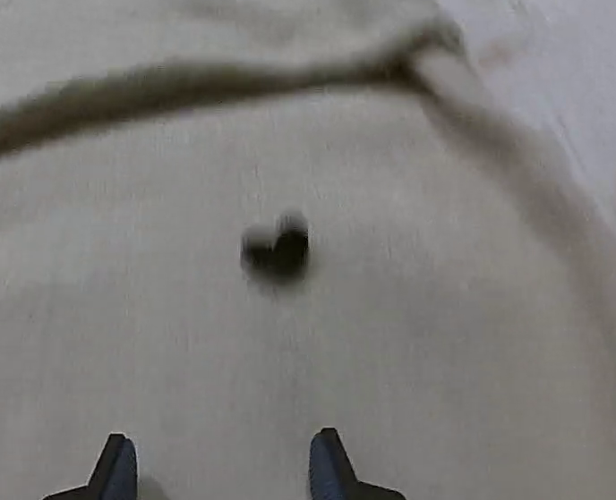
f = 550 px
Measured from the camera, the surface at (212, 154) is 20 cm away.
Given the cream knitted cardigan near (185, 294) and the surface at (603, 80), the farther one from the lens is the surface at (603, 80).
Looking at the surface at (221, 489) and the surface at (465, 232), what sits nearer the lens is the surface at (221, 489).
The depth of the surface at (203, 216) exceeds that of the surface at (21, 474) by 5 cm.
The scene depth at the surface at (68, 469) is 13 cm.
distance from the surface at (603, 80) to the cream knitted cardigan near (185, 294) is roughly 21 cm
distance from the surface at (21, 474) to the surface at (212, 154) is roughly 13 cm
